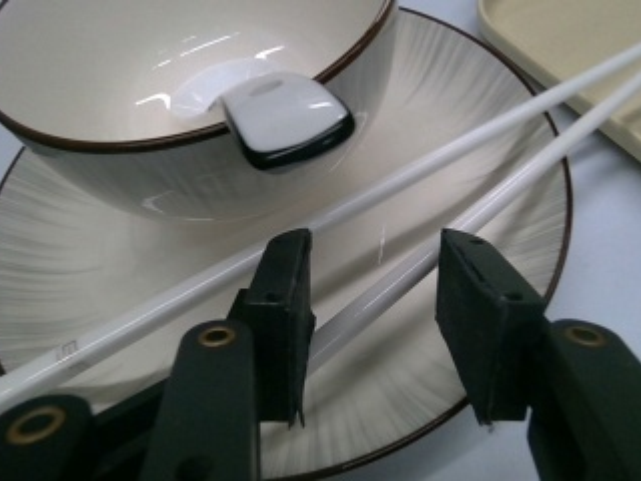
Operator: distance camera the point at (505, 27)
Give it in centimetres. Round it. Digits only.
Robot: 20
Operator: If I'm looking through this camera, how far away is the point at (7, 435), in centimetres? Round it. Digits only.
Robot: 5
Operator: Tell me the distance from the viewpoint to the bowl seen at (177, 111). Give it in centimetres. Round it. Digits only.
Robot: 16
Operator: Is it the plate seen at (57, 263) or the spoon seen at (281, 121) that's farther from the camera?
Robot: plate
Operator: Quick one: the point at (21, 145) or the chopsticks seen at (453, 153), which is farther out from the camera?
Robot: point at (21, 145)
